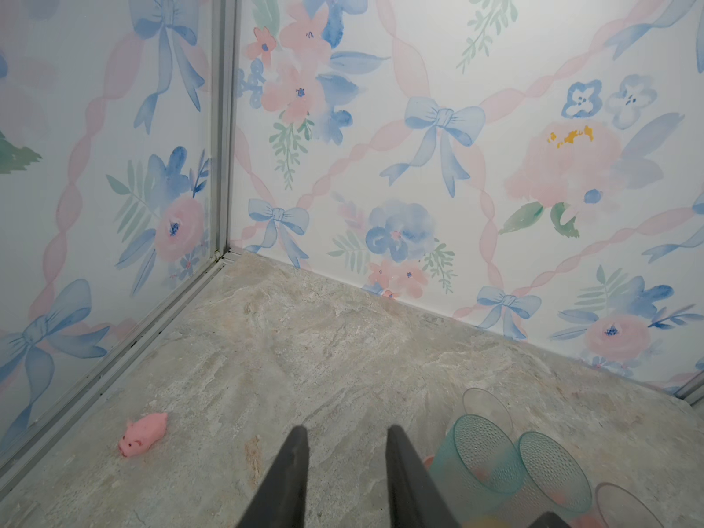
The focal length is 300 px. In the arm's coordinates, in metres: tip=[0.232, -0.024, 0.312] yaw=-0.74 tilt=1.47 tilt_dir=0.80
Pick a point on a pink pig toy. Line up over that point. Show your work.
Pink pig toy: pixel (147, 431)
Going straight down, the gripper lands: below the image
Offset right in the image ~ -0.157 m
Offset up in the image ~ 0.142 m
Image right, in the arm's axes = (cos(yaw), sin(yaw)) = (cos(-0.74), sin(-0.74)) = (0.738, -0.674)
Image up, in the arm's axes = (-sin(yaw), cos(yaw)) = (0.674, 0.738)
Move = offset right * image right + offset up * image up = -0.157 * (0.738, -0.674) + 0.142 * (0.674, 0.738) = (-0.020, 0.211) m
Target = tip + move = (0.232, -0.024) + (-0.020, 0.211) = (0.212, 0.187) m
Distance to move = sqrt((-0.020)**2 + 0.211**2) = 0.212 m
Lined up before moving (within 0.02 m)? 0.212 >= 0.02, so no
